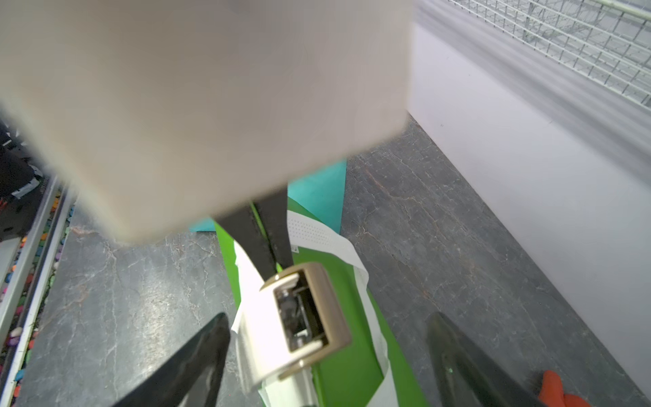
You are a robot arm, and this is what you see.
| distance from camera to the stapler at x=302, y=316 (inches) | 2.9 |
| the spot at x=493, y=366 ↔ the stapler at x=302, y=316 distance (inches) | 2.2 |
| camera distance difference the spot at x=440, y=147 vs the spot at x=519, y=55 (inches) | 6.6 |
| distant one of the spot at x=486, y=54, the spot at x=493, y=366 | spot at x=486, y=54 |
